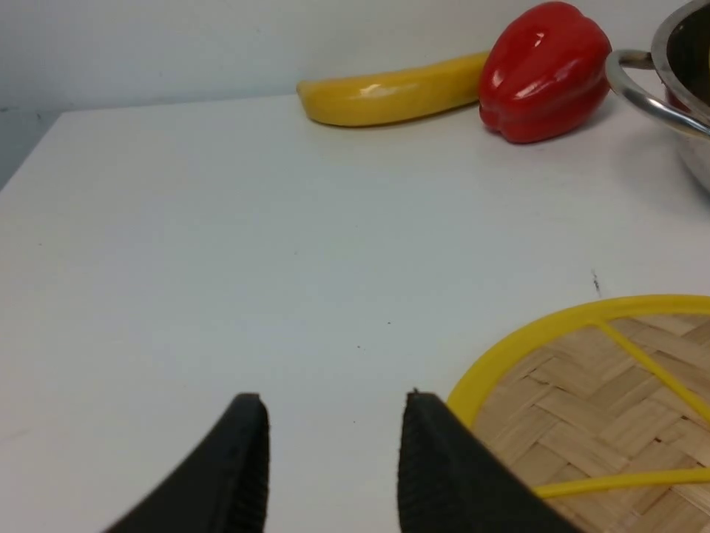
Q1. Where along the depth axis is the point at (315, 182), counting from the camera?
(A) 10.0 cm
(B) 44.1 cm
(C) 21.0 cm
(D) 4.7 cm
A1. B

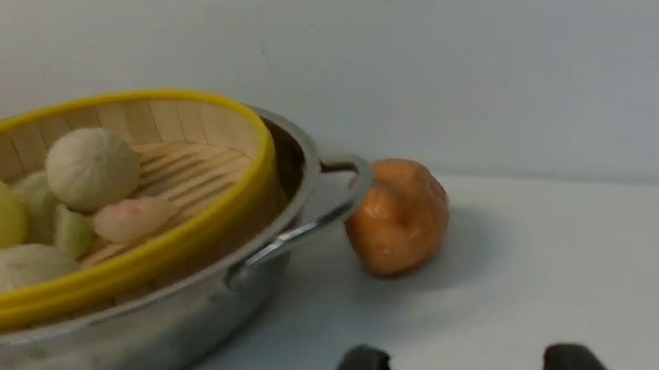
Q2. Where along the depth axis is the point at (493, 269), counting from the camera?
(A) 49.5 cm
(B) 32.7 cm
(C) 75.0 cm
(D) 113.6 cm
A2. A

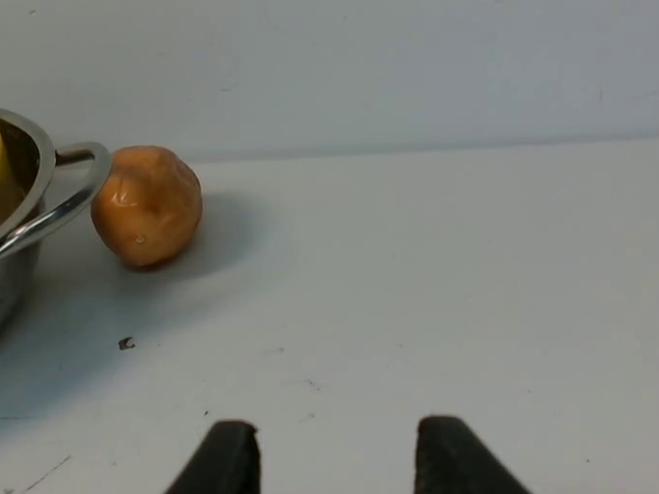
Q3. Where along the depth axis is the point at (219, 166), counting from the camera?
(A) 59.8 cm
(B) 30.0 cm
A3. A

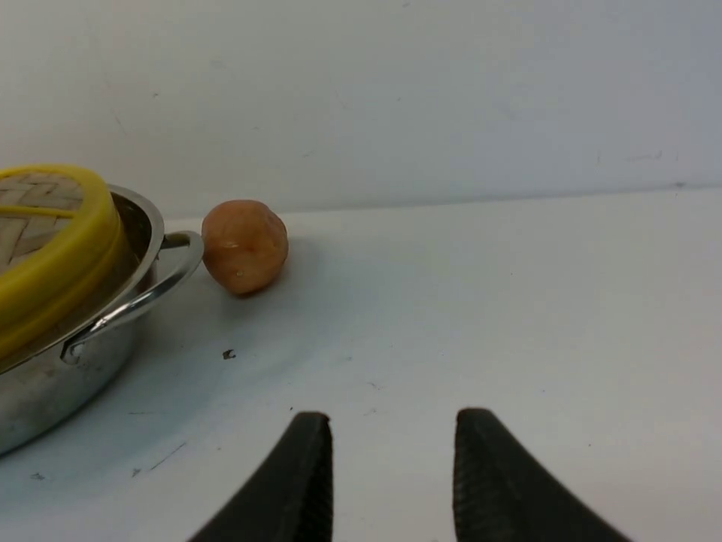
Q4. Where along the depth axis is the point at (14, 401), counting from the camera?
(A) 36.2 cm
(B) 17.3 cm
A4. A

